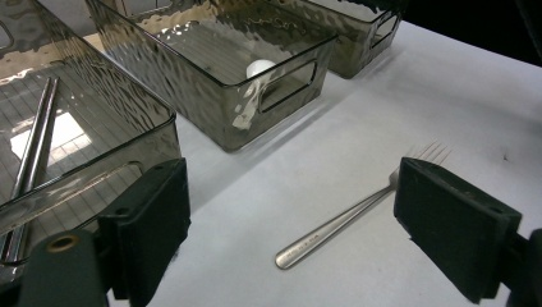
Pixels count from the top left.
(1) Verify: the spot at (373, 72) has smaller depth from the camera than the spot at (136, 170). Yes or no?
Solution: No
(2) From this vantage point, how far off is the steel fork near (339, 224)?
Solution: 8.9 inches
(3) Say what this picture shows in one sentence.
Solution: A gripper's view of a white tabletop with a metal fork lying on it beside smoky translucent bins that hold a few utensils.
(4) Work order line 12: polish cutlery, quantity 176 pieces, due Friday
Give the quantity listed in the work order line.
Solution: 176 pieces
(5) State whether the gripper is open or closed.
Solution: Open
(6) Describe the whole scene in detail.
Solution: Three smoky, translucent bins with a rippled texture stand on a white surface, one holding chopstick-like metal rods and another holding a white utensil. A metal fork lies on the open surface to the right of the bins. Two dark gripper fingers reach in from the lower left and right edges.
